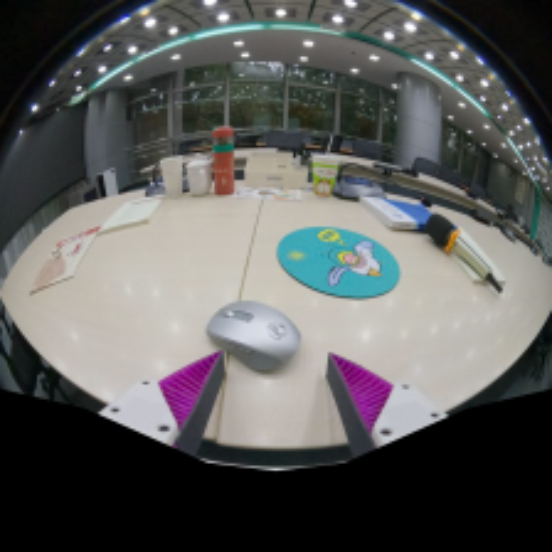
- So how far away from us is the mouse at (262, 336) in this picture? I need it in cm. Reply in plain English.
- From the viewpoint of this photo, the mouse at (262, 336) is 19 cm away.
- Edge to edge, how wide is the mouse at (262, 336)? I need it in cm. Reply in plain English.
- The span of the mouse at (262, 336) from edge to edge is 6 cm.
